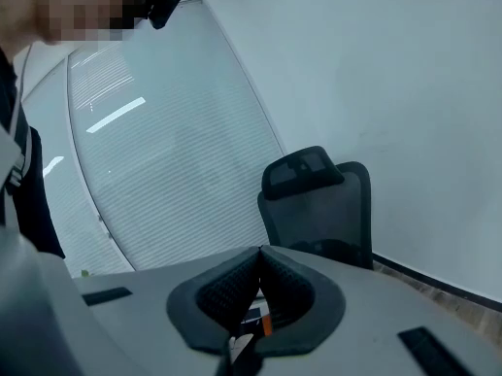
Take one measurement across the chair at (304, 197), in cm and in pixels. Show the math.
Real size ≈ 46.8 cm
Opposite edges: (261, 187), (370, 214)
Size in the image = √((370 - 261)² + (214 - 187)²) = 112 px
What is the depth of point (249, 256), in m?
0.094
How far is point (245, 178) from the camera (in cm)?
78.8
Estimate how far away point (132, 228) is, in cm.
59.0
